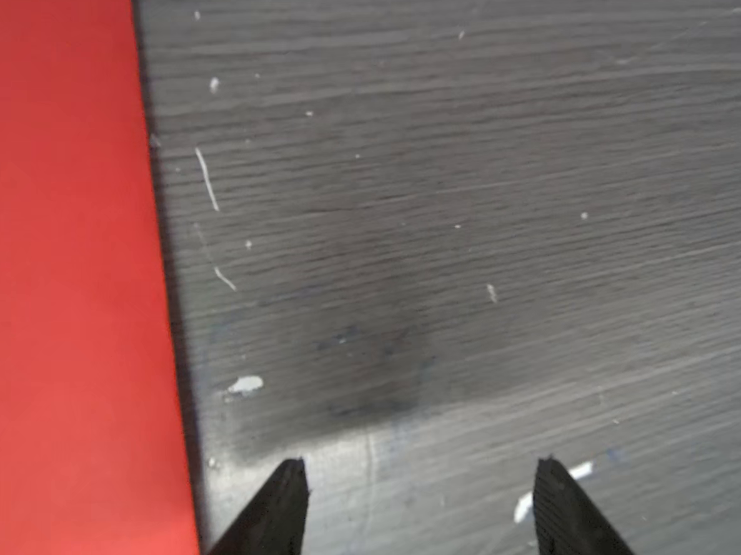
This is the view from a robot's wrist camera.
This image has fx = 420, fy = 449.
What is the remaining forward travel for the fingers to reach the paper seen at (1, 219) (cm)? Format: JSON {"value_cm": 3.2}
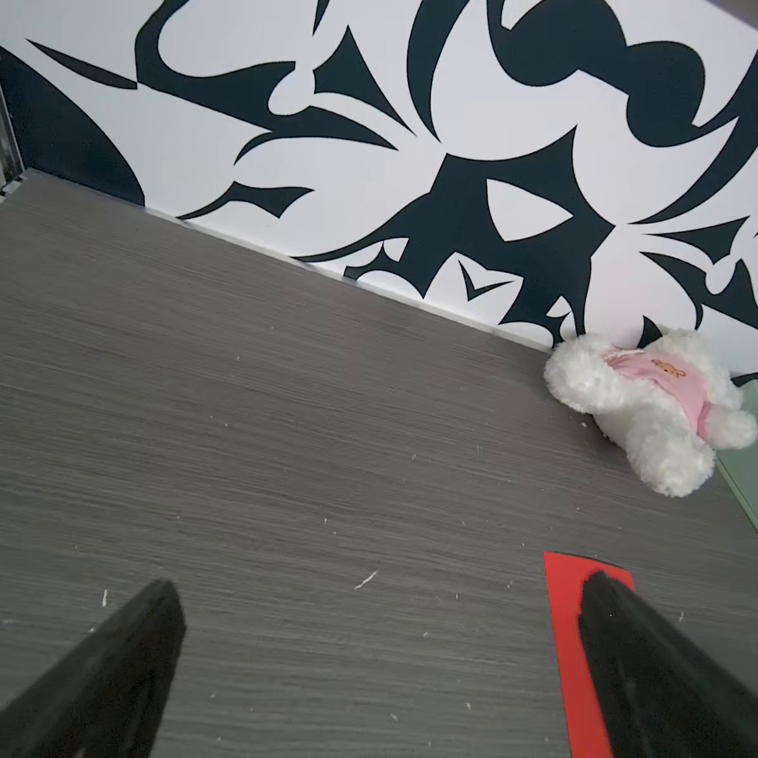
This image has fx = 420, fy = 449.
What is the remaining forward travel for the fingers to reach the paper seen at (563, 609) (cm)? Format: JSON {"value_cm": 19.6}
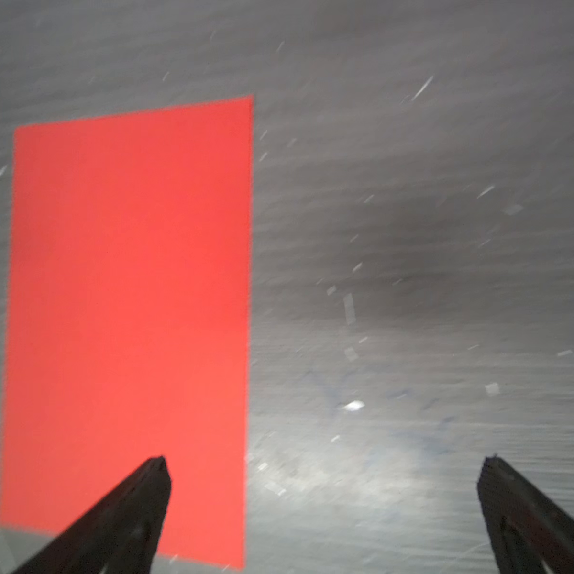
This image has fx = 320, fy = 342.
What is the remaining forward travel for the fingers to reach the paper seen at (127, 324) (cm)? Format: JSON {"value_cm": 13.6}
